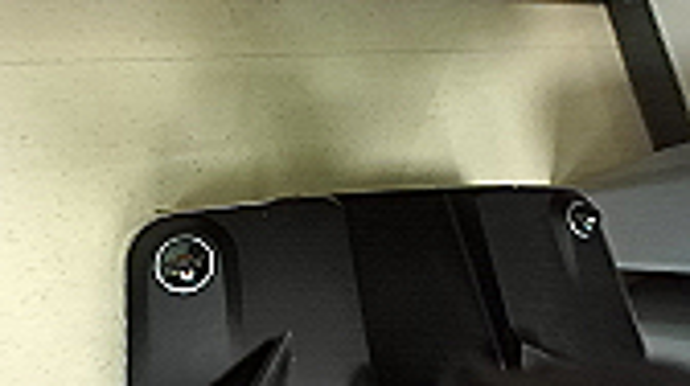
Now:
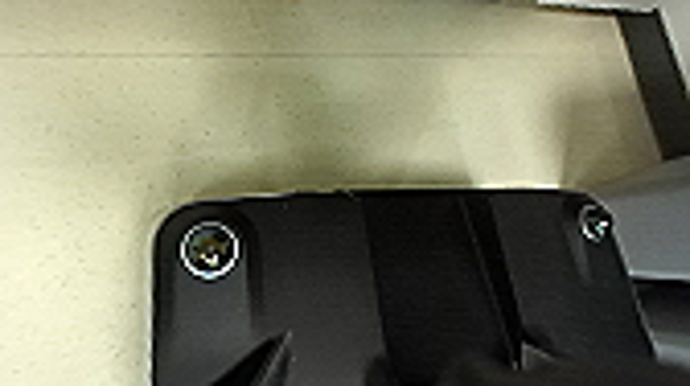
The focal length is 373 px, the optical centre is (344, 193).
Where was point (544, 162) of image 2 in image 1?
[534, 155]
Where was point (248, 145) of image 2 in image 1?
[232, 149]
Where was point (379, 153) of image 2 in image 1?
[367, 153]
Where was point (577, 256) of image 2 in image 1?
[564, 253]
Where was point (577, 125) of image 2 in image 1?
[566, 117]
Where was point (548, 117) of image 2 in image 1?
[537, 109]
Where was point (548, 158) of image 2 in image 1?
[538, 151]
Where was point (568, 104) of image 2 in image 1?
[558, 96]
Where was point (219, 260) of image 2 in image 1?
[194, 275]
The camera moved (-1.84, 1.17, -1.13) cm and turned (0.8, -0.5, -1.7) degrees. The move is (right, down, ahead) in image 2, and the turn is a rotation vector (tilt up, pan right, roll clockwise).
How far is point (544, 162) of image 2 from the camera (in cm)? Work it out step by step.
Match in image 1: (534, 155)
Lens distortion: small
Without the rotation = (534, 155) rotated by (-0.8, 0.5, 1.7) degrees = (539, 166)
Shift in x = 539 - 544 = -5 px, too small to triangulate
Depth ≈ 98.1 cm
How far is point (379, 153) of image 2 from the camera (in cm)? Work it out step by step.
Match in image 1: (367, 153)
Lens distortion: small
Without the rotation = (367, 153) rotated by (-0.8, 0.5, 1.7) degrees = (371, 159)
Shift in x = 371 - 379 = -8 px, too small to triangulate
Depth ≈ 80.8 cm
